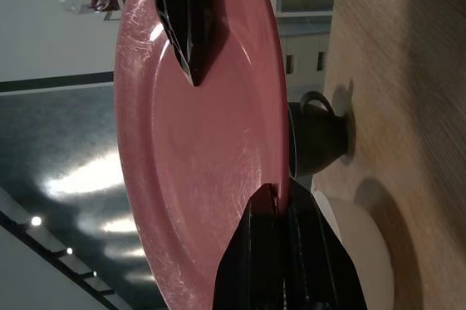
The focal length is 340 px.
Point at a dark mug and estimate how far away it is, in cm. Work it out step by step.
Location: (316, 131)
Endpoints: (319, 93), (320, 171)
Size in pixels = sqrt((320 - 319)**2 + (171 - 93)**2) = 78 px
Real size ~ 8.5 cm
Depth = focal length * real size / size in pixels = 340 * 8.5 / 78 = 37.1 cm
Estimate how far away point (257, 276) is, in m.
0.069
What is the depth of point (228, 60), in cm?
13.8
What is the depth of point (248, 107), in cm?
12.9
